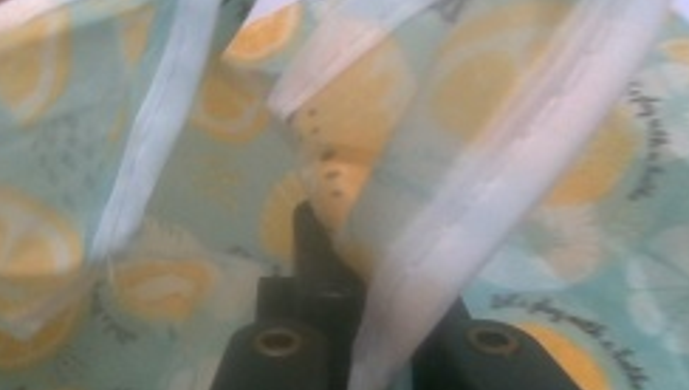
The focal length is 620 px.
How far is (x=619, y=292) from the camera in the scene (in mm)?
196

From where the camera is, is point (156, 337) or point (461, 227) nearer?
point (461, 227)

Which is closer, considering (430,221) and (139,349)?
(430,221)

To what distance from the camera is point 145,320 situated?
18.2 cm

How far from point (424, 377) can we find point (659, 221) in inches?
6.11

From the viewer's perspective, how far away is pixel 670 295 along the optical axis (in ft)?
0.63

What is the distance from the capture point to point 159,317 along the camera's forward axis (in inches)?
7.18

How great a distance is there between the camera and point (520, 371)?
67 mm

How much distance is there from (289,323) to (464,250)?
0.076ft

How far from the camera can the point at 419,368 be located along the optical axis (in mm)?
76

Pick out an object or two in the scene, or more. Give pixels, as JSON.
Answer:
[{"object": "bag", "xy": [484, 154]}]

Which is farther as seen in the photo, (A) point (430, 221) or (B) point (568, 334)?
(B) point (568, 334)

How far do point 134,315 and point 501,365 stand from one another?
0.465ft

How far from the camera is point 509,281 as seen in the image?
0.662 feet

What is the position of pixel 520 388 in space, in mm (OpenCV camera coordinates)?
(18, 20, 64)

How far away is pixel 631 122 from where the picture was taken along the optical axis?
0.702ft

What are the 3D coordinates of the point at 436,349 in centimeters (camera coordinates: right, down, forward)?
(1.1, 1.8, 7.4)
